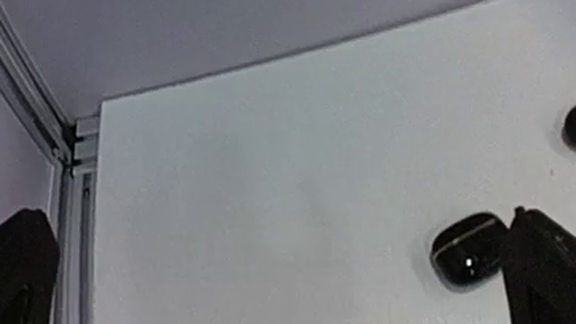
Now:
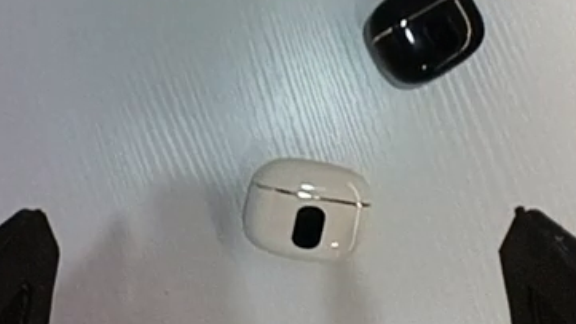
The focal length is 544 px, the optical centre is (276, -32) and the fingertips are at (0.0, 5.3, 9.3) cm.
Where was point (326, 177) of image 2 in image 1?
out of view
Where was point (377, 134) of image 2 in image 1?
[438, 323]
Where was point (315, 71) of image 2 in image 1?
[391, 282]
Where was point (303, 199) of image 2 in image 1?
out of view
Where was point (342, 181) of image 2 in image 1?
out of view
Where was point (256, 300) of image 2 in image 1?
out of view
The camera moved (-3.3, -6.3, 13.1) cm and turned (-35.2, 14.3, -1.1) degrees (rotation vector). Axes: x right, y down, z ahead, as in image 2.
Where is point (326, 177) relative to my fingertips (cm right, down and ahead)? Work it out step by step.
Match in image 1: out of view, so can't triangulate
Estimated depth ~ 22.2 cm
Right of the camera ~ 2.1 cm
Down from the camera ~ 9.0 cm
Offset = (right, down, depth) - fingertips = (2.1, 9.0, 22.2) - (0.0, 5.3, 9.3) = (2.1, 3.7, 12.9) cm
Is that point where the fingertips would close? no
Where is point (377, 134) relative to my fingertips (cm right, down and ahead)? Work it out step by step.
Match in image 1: (438, 323)
Lens distortion: too large to triangulate
Estimated depth ~ 24.6 cm
Right of the camera ~ 4.8 cm
Down from the camera ~ 7.8 cm
Offset = (right, down, depth) - fingertips = (4.8, 7.8, 24.6) - (0.0, 5.3, 9.3) = (4.8, 2.5, 15.3) cm
Is that point where the fingertips would close? no
